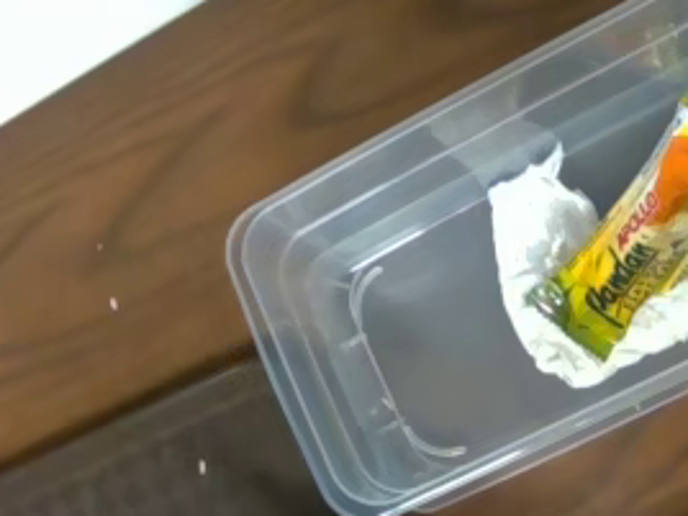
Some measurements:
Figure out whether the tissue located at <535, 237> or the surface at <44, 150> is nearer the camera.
The tissue located at <535, 237>.

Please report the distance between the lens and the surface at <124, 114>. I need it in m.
0.496 meters.

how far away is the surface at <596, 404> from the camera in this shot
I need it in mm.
372 millimeters.

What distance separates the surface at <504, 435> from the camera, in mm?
385 millimeters.

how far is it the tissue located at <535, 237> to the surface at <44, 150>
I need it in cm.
29.7 centimeters.

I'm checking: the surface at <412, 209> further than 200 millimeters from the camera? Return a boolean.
True

